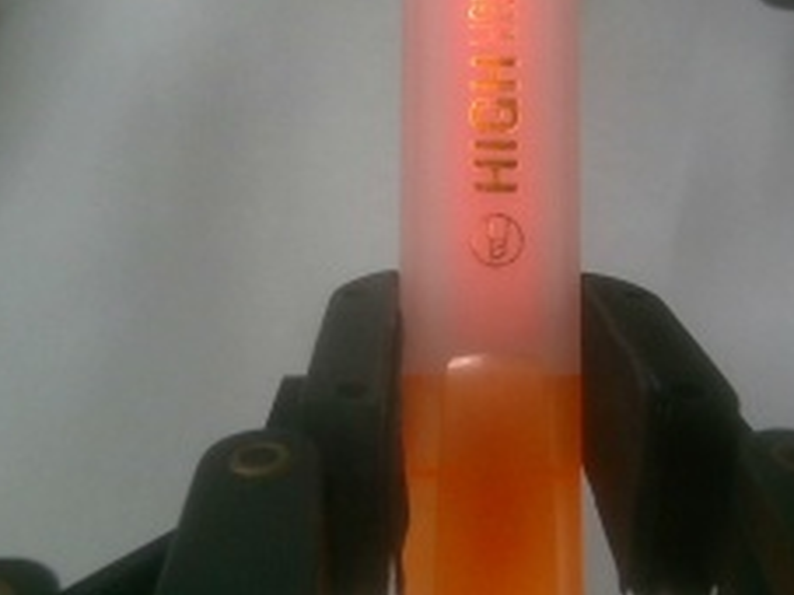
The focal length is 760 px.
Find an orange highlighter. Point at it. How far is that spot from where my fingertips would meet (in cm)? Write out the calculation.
Where the fingertips would meet: pixel (481, 341), depth ~ 11.4 cm
Orange highlighter: pixel (491, 264), depth ~ 8.4 cm
Forward = object depth - fingertip depth = 8.4 - 11.4 = -3.0 cm
Right of the fingertips ~ -0.1 cm
Down from the fingertips ~ -1.0 cm
Straight-line distance = sqrt(forward**2 + right**2 + down**2) = sqrt((-3.0)**2 + (-0.1)**2 + (-1.0)**2) = 3.2 cm
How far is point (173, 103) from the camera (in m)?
0.18
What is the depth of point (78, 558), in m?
0.15
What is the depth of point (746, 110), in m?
0.21
